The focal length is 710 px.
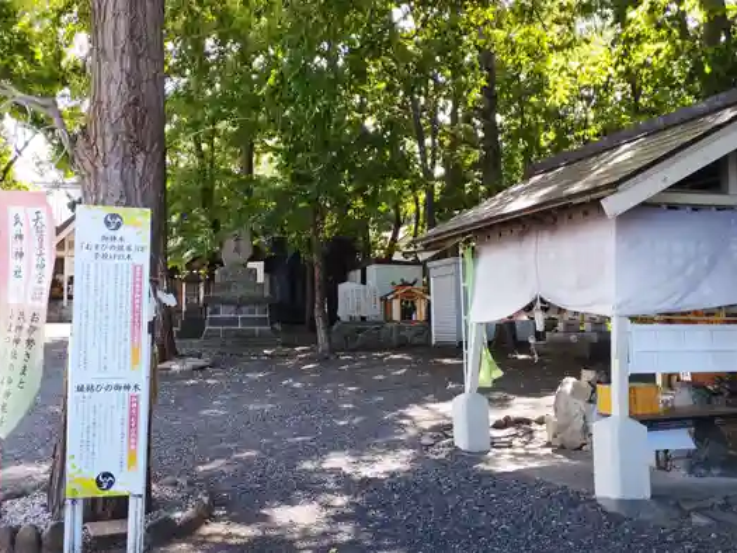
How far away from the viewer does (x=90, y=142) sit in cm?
592

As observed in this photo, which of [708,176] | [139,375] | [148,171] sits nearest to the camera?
[139,375]

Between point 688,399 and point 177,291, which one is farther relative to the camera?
point 177,291

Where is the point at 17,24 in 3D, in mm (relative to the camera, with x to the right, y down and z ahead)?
(-7230, -5194, 14178)

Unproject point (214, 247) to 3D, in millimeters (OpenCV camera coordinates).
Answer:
(-4544, -846, 20547)

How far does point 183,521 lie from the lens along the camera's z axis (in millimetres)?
5841

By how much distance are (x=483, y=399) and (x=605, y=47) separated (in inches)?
422

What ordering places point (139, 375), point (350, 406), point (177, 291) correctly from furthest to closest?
point (177, 291) → point (350, 406) → point (139, 375)

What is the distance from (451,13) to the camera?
1448 centimetres

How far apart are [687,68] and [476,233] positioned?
27.5ft

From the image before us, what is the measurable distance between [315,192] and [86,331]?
13.2 m

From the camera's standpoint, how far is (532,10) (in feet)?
47.4

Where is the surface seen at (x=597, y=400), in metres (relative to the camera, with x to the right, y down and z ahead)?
(2.60, 1.41, 8.19)

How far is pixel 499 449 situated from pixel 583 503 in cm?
248

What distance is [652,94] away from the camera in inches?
683

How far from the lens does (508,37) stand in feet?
57.0

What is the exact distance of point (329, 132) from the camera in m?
16.8

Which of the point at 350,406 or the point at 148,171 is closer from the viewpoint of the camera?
the point at 148,171

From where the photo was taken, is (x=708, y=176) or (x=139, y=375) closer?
(x=139, y=375)

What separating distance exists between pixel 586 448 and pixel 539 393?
4712mm

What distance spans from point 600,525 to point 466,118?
18.4 meters

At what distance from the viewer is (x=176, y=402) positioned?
12.5 m

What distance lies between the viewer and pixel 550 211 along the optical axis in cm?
731
